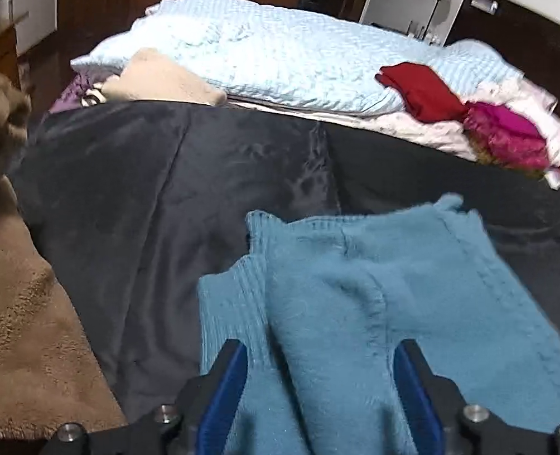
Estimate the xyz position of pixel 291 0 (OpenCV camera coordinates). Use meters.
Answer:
(0.045, -2.111, 2.684)

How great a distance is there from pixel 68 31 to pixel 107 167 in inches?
144.28

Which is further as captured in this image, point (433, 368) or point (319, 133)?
point (319, 133)

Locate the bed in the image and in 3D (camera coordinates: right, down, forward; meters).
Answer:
(282, 47), at (-0.007, -0.651, 1.116)

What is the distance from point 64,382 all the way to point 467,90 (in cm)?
150.8

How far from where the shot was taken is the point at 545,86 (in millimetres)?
1291

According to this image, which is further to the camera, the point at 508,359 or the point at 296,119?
the point at 296,119

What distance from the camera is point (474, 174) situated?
0.430 m

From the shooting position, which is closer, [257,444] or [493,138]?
[257,444]

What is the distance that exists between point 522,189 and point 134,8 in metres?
3.247

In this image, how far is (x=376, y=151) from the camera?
1.342 feet

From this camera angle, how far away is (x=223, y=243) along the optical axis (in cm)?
27.1

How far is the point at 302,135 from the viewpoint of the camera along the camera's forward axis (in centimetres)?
40.2

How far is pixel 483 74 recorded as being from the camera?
1287mm

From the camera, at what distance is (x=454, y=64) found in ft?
4.224

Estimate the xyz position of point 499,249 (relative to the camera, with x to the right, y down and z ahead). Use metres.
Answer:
(0.244, 0.020, 0.327)

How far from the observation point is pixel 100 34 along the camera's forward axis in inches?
106.36

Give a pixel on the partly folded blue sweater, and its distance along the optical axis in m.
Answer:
(382, 325), 0.163 m

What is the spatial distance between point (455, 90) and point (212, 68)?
3.015 ft
